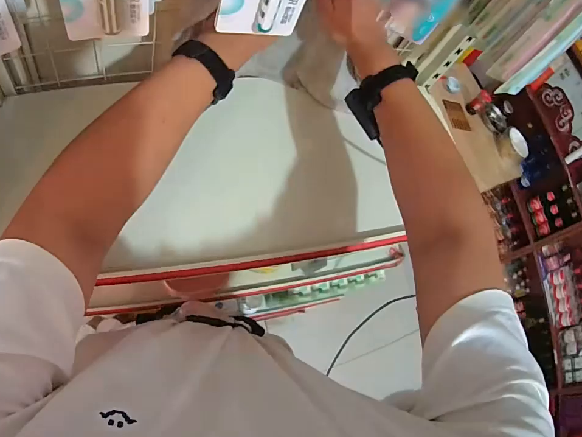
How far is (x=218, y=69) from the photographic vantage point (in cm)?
34.2

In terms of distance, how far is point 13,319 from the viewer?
17.6 centimetres

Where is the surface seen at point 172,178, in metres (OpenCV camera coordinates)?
(-0.152, -0.051, 0.463)

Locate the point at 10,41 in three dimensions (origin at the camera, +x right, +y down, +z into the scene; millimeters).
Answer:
(-207, -137, 201)

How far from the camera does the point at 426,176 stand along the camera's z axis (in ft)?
1.139

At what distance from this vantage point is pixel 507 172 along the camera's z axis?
1676 mm

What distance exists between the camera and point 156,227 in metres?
0.443

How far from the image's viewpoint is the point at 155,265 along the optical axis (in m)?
0.430

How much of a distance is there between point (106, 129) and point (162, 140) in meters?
0.052

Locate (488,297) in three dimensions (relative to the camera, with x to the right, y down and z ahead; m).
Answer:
(0.169, 0.066, 0.277)

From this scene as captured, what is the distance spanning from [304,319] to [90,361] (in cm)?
137.8

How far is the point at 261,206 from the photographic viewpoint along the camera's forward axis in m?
0.495

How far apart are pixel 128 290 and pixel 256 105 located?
384 millimetres

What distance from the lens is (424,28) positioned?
30.9 centimetres

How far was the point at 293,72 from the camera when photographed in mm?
572

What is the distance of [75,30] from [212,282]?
71.6 cm
